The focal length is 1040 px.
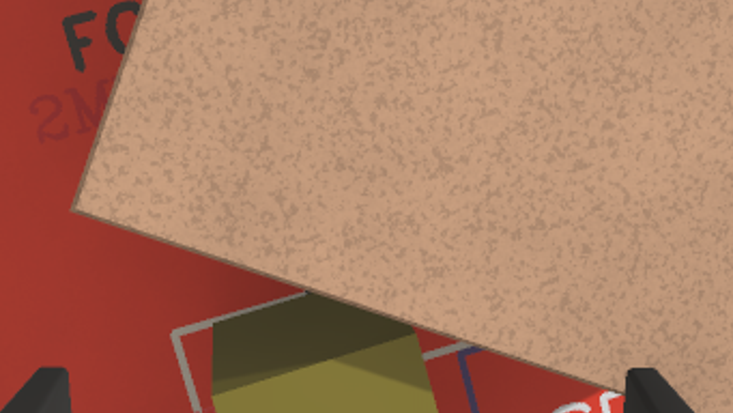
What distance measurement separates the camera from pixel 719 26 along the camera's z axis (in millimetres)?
164

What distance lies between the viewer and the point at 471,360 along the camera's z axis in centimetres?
22.2

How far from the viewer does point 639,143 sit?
6.50 inches

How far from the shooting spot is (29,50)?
0.20 m

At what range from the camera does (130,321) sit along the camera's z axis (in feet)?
0.69

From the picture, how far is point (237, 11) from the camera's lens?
0.502 ft

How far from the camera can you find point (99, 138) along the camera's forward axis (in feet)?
0.50
